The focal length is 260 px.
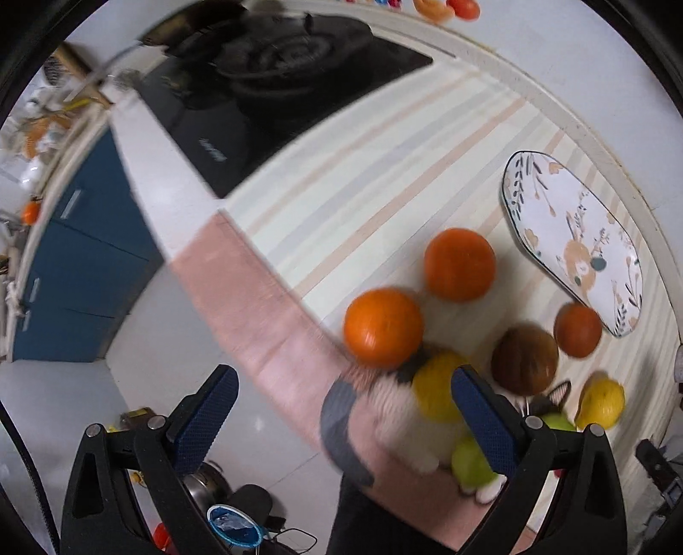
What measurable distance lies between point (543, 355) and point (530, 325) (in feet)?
0.178

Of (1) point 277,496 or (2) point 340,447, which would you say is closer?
(2) point 340,447

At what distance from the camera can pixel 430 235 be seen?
231 millimetres

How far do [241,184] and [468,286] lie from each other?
0.246 metres

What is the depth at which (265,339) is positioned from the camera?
0.737ft

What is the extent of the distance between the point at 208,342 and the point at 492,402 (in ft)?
3.794

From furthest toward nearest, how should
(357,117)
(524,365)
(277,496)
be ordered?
(277,496) → (357,117) → (524,365)

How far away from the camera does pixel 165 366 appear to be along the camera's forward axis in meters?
1.022

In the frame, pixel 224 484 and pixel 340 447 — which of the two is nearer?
pixel 340 447

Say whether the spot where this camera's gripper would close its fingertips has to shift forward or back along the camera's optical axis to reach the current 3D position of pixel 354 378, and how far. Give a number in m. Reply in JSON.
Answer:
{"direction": "forward", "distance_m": 0.082}

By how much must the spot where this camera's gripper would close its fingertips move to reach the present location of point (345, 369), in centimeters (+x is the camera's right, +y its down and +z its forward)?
(0.2, 3.3, 8.4)

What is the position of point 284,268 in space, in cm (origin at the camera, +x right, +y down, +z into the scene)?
(-5.4, -2.0, 23.6)

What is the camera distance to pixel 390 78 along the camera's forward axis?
0.908ft

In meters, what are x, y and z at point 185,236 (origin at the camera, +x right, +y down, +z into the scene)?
(-0.177, -0.060, 0.252)

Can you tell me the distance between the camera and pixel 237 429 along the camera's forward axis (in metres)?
0.936

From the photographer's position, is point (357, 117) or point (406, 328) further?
point (357, 117)

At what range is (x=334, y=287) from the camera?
22.8 centimetres

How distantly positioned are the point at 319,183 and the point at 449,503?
1.152 feet

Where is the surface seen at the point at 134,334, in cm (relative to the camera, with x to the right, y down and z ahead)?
(-111.5, 24.0, 106.0)

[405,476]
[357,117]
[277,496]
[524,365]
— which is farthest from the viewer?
[277,496]

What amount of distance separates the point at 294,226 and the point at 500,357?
222 millimetres

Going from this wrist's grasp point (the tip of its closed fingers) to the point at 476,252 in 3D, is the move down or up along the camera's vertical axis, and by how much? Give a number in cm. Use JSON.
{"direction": "up", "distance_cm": 6.2}

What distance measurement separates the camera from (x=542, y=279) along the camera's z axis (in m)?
0.210

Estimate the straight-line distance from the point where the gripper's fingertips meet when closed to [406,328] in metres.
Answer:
0.064

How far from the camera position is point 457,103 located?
26.3cm

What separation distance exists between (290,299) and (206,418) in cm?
15.5

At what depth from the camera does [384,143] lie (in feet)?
0.834
